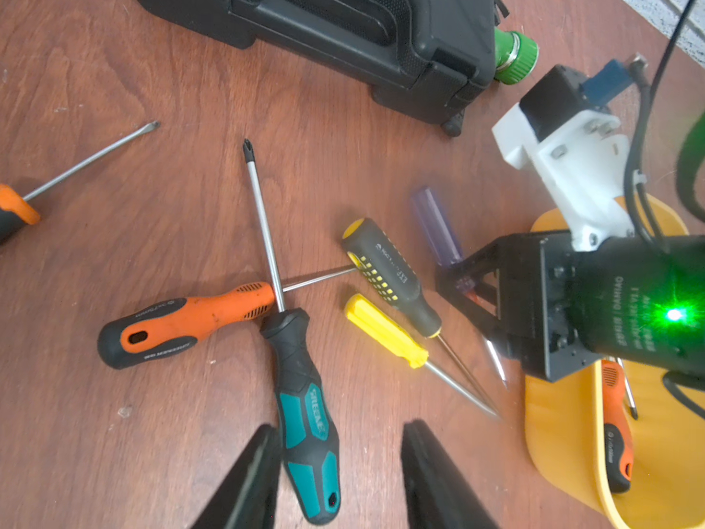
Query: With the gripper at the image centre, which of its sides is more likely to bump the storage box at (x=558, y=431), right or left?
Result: Right
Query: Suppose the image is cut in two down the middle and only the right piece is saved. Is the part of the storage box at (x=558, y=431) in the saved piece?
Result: Yes
